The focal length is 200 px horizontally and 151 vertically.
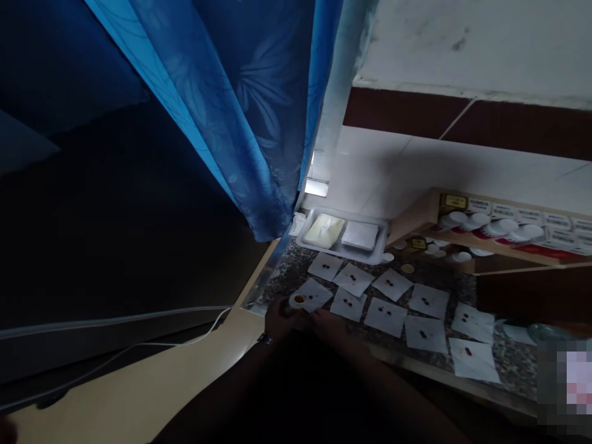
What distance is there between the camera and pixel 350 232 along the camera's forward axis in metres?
0.65

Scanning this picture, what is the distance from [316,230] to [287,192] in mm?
203

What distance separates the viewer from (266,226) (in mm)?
805

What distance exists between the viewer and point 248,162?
0.45 metres

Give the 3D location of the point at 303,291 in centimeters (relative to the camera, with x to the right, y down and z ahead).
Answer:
(2.3, 28.2, 59.6)

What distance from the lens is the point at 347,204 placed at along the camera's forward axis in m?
0.64

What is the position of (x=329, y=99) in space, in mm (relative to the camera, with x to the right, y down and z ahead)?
(65, -316, 376)

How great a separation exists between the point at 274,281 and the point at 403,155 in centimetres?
56.0

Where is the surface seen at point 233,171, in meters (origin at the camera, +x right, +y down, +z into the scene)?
(-0.141, -0.150, 0.441)

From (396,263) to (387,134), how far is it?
0.51 meters

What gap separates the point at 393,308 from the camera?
0.56m

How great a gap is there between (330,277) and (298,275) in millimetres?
102

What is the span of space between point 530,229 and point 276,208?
0.62m

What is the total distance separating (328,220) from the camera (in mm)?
646

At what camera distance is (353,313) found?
1.831 feet

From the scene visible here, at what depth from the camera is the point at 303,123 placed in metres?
0.30

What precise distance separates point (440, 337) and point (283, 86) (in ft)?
2.61

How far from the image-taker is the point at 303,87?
24.2 cm
